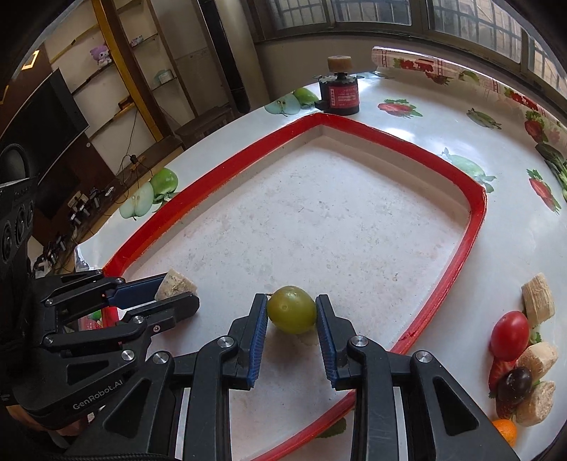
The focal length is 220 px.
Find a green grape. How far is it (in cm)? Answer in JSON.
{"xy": [291, 309], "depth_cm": 10.7}
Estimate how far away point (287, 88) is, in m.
1.543
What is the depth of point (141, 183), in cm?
129.7
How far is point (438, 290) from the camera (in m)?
0.101
